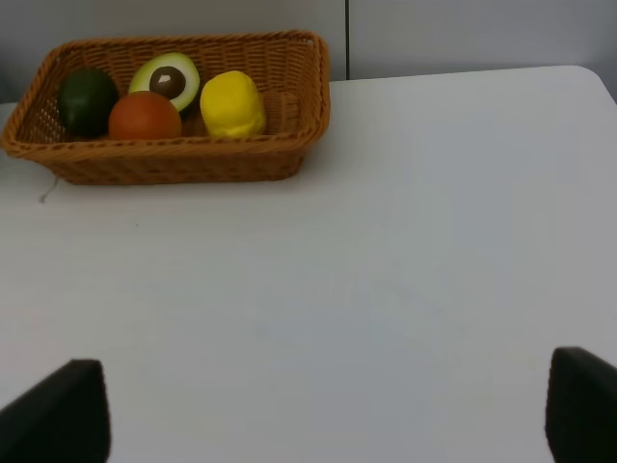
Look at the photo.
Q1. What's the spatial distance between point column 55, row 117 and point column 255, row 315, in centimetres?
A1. approx 32.6 centimetres

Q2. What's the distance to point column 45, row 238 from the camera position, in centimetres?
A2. Somewhere near 52.3 centimetres.

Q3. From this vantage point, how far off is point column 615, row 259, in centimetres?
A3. Point column 615, row 259 sits about 46.0 centimetres away.

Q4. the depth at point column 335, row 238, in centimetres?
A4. Its depth is about 49.5 centimetres.

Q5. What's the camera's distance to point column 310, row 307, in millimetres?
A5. It's 450 millimetres away.

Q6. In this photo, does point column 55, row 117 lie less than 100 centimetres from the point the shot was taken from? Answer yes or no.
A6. yes

